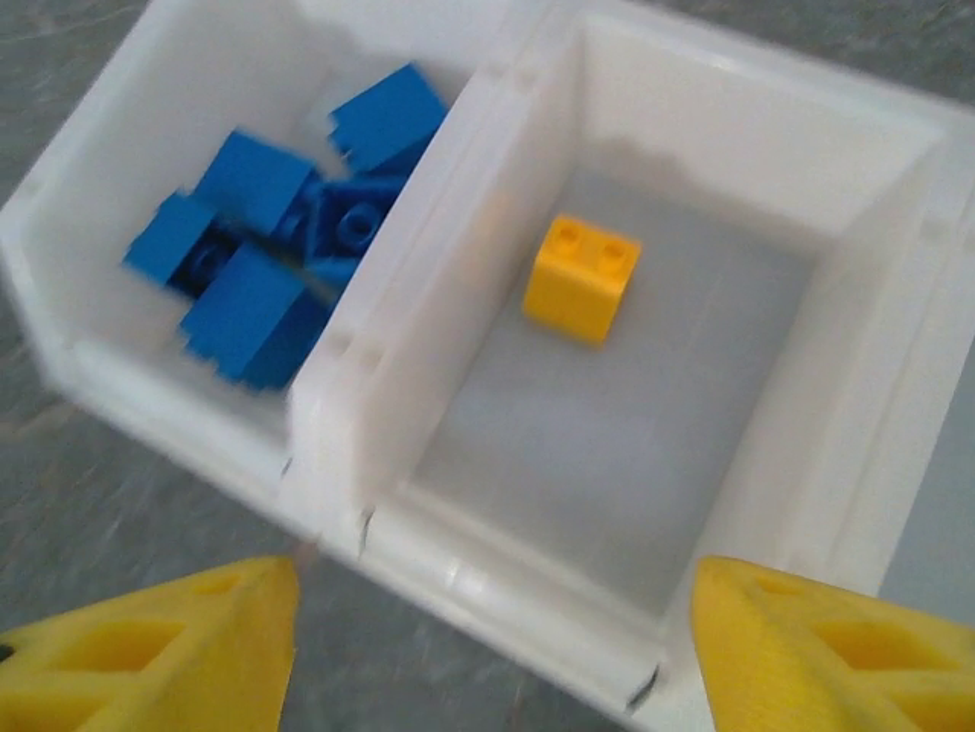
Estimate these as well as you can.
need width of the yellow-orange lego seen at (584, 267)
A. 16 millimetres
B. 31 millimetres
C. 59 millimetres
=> B
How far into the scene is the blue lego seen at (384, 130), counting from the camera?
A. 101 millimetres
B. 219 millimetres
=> B
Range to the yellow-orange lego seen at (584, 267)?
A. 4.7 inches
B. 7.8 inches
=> B
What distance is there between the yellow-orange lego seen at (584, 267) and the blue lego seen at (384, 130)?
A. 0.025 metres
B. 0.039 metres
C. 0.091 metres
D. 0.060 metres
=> C
